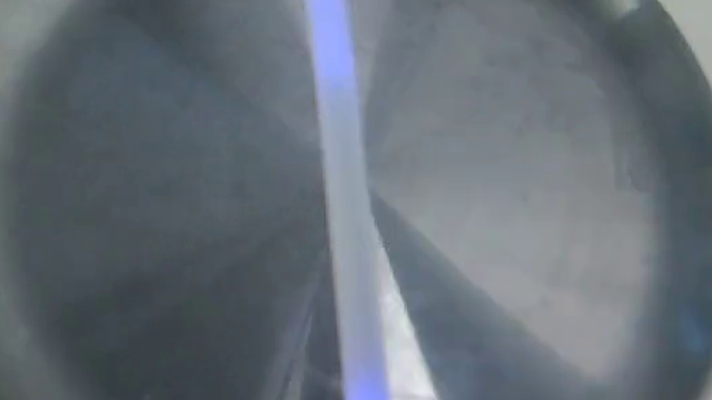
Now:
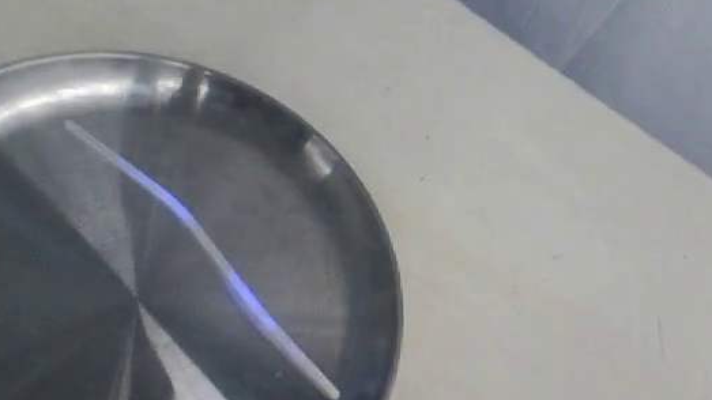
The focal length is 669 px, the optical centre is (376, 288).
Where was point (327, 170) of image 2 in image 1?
[630, 5]
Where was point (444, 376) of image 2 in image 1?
out of view
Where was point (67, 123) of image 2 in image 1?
out of view
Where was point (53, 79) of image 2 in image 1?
out of view
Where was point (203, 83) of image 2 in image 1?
out of view
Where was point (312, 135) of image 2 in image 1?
out of view
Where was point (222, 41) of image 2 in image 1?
out of view
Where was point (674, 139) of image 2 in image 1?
out of view
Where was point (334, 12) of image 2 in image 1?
out of view
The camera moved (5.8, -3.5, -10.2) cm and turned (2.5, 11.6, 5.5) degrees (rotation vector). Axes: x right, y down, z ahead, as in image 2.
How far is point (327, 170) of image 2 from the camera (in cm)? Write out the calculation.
Same point in image 1: (630, 5)
Lens distortion: small
With the camera's turn undone = (630, 5) rotated by (-2.5, -11.6, -5.5) degrees = (457, 36)
Disparity in y = 36 - 170 = -134 px
Pixels from centre = 36 - 288 = -252 px
Depth = (focal length · move down - pixels from centre · move ahead) / disparity = (669 · (-3.5) - (-252) · (-10.2)) / (-134) = (-2341.5 - 2570.4) / (-134) = -4911.9 / (-134) = 36.7 cm
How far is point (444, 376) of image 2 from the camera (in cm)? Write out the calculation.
Same point in image 1: out of view, so can't triangulate
Estimated depth ≈ 36.6 cm
